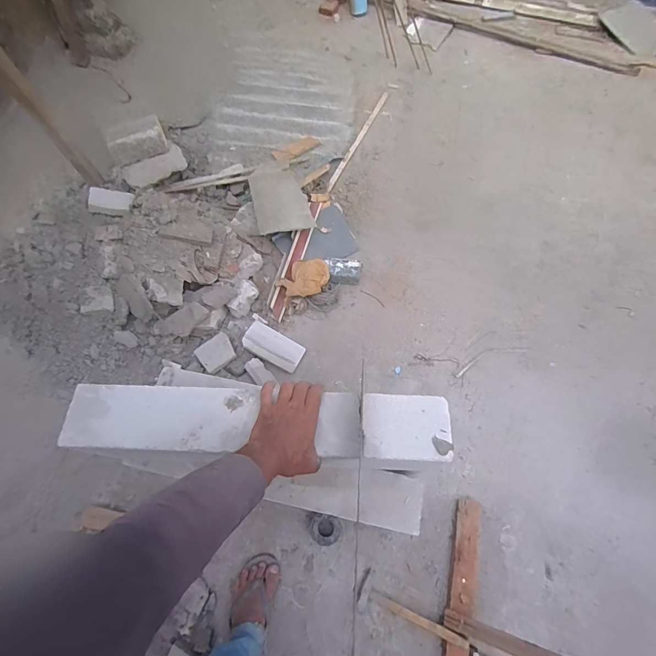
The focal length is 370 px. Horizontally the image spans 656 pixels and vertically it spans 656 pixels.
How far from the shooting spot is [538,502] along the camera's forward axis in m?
1.050

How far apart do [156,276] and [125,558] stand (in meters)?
1.013

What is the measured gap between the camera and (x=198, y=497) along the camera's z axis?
1.135 ft

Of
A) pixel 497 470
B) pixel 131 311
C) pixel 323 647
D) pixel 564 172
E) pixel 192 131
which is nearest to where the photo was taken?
pixel 323 647

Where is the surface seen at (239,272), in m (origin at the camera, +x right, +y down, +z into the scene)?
(-0.304, -0.192, 1.259)

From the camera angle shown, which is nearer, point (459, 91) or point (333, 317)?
point (333, 317)

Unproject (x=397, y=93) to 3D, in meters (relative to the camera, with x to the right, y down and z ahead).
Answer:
(0.322, -1.095, 1.708)

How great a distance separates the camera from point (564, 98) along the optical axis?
1666 mm

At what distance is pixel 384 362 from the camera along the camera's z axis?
1.233 metres

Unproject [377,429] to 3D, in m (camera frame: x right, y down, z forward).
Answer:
(0.076, 0.156, 0.562)

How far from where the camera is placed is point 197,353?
1.221m

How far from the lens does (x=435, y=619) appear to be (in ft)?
3.131

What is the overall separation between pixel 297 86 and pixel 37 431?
1784 mm

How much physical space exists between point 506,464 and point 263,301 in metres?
0.925

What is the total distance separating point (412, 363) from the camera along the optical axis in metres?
1.223

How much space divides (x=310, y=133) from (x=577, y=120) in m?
1.185

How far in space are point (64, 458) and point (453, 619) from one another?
1.210 meters

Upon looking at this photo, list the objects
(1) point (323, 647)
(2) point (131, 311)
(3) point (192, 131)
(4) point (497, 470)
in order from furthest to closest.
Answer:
(3) point (192, 131)
(2) point (131, 311)
(4) point (497, 470)
(1) point (323, 647)

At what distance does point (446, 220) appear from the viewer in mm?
1430

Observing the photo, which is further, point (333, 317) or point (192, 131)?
point (192, 131)

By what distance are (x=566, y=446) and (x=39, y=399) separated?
1701mm

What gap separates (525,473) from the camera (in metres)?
1.079

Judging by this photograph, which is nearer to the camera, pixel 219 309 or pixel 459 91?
pixel 219 309
